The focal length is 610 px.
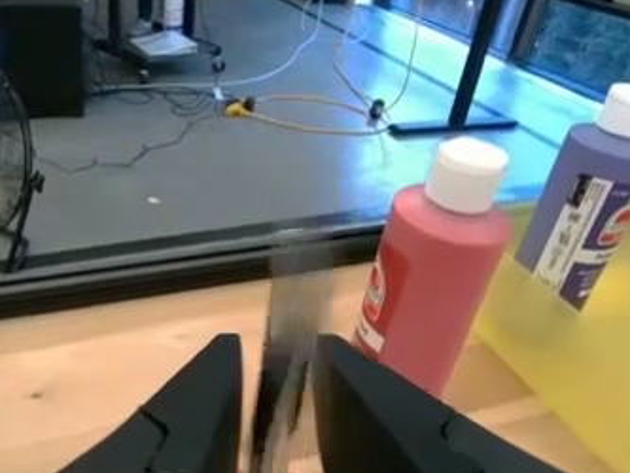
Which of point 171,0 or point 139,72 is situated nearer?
point 139,72

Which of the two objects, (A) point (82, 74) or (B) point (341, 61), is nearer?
(A) point (82, 74)

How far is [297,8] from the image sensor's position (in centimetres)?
499.6

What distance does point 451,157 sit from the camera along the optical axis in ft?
0.825

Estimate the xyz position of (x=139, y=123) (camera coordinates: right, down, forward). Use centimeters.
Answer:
(-79.3, -50.8, 268.5)

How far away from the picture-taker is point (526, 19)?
426.1 cm

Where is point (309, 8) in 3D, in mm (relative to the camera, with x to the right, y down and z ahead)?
(-64, -1839, 5038)

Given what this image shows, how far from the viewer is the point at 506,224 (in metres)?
0.265

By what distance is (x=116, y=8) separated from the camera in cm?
308.3

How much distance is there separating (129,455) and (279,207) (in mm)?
2221

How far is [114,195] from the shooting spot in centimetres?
212.9

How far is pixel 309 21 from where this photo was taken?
15.312 feet

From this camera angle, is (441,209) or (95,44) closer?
(441,209)

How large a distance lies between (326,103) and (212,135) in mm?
788

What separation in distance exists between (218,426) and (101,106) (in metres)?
2.959

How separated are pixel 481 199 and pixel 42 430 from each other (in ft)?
0.764

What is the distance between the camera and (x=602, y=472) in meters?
0.342

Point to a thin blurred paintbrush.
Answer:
(273, 403)
